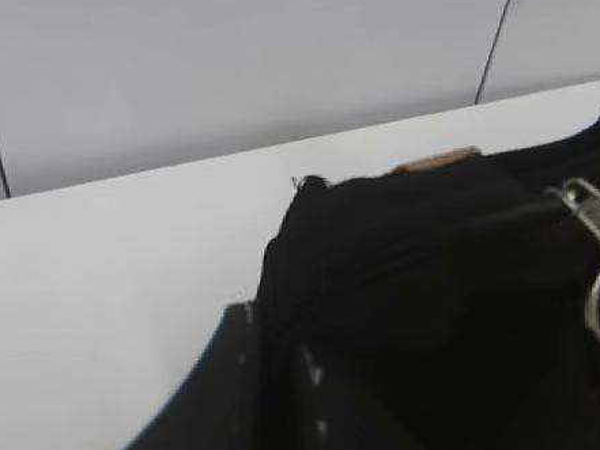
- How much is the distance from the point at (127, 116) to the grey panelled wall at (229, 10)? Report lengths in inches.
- 3.9 inches
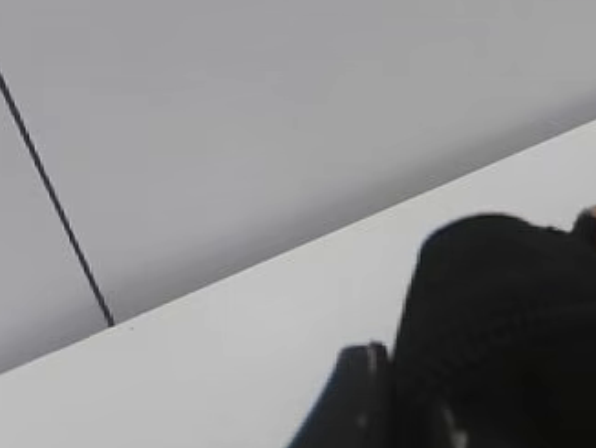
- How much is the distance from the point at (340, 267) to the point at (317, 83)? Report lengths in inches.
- 3.7 inches
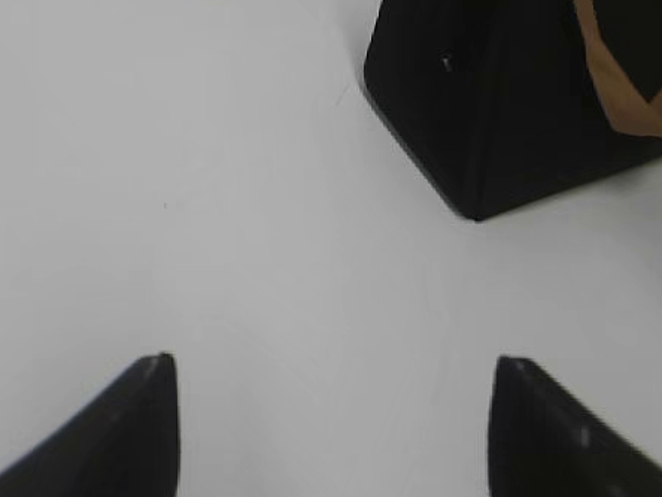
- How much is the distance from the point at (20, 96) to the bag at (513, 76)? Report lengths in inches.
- 13.6 inches
